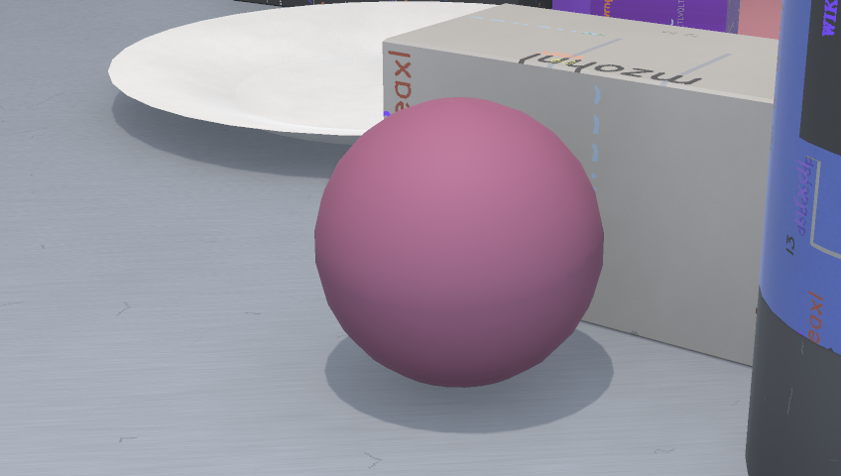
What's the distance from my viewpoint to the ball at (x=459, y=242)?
29.9 cm

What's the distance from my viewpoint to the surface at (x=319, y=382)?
34.0 cm

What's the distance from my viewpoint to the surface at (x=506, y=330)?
30.7 cm

